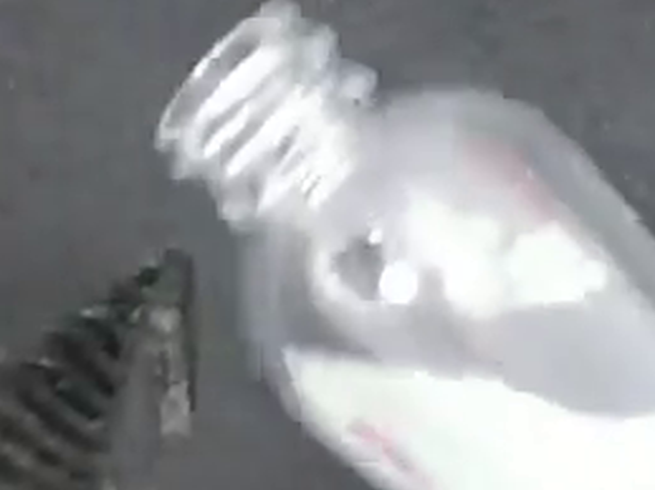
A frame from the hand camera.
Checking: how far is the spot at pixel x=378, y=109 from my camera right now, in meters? Roughly 0.15 m.
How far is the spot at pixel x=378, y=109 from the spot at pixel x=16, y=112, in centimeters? Roughly 5 cm.
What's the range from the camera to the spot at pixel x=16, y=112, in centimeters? Roughly 14 cm.
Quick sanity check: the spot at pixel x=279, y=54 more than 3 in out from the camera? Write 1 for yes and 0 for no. 1
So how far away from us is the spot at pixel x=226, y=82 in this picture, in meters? Roughly 0.14 m.
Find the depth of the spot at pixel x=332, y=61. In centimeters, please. Roughly 14 cm.
